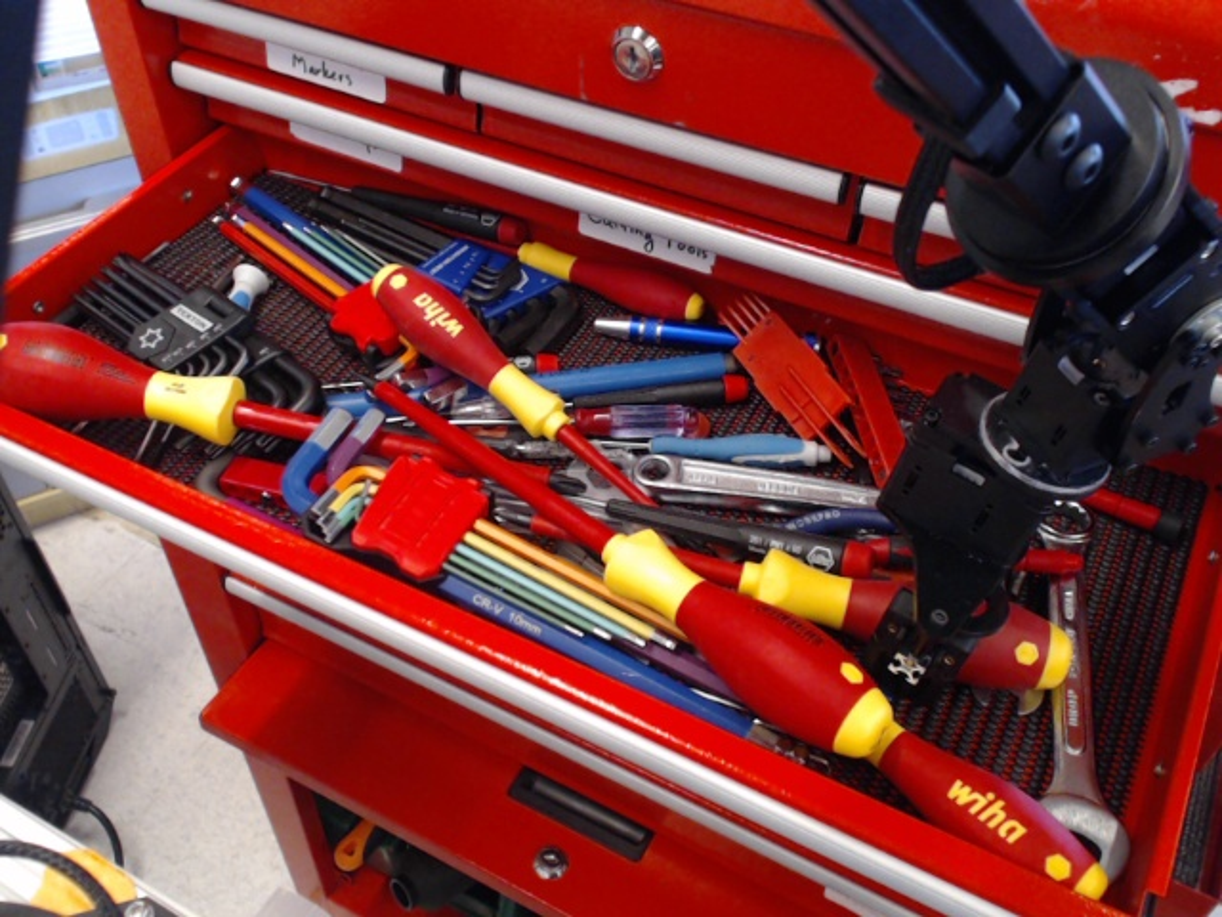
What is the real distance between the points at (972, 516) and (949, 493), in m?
0.010
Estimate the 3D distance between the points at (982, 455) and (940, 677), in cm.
7.8
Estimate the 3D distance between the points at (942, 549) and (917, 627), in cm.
2.7
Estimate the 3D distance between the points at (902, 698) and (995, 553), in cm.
7.1
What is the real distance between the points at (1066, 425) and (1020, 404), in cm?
1.7
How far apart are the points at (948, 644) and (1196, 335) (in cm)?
12.7
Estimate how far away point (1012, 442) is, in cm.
34.7
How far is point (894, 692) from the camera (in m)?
0.411
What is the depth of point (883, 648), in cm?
38.5
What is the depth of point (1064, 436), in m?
0.330
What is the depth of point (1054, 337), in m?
0.328
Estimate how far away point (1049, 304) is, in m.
0.326
